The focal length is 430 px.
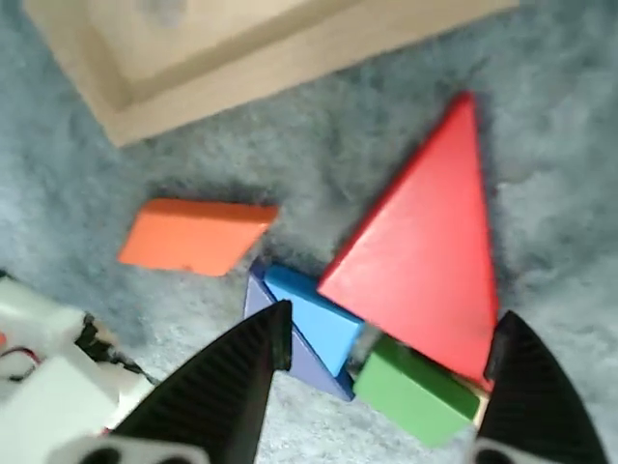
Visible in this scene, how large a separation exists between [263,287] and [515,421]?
0.082 meters

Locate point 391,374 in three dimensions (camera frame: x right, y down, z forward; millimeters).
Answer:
(22, 45, 137)

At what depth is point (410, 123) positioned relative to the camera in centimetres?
10.0

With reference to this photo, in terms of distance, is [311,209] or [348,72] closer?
[348,72]

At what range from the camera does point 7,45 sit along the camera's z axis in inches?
5.23

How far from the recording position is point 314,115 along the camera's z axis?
0.356ft

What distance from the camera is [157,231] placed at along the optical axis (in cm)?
14.4

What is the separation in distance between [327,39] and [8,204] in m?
0.168

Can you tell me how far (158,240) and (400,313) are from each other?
0.271 feet

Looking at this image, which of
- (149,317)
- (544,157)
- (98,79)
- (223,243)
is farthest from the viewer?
(149,317)

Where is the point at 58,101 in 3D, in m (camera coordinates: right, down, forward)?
(-0.083, -0.041, 0.139)

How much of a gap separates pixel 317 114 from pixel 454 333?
7.1 centimetres

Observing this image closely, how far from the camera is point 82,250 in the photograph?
185 millimetres

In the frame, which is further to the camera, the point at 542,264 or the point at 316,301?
the point at 316,301

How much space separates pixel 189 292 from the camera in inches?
6.88

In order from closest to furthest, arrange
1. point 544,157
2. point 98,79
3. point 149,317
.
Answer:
point 544,157, point 98,79, point 149,317

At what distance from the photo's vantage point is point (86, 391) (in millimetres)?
197

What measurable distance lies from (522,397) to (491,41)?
7.0 cm

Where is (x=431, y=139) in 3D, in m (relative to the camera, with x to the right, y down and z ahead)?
(0.024, -0.020, 0.096)

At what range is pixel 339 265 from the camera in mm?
123

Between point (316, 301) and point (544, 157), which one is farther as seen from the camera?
point (316, 301)

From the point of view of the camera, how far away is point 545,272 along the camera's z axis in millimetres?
111

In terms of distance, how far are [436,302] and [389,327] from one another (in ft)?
0.063
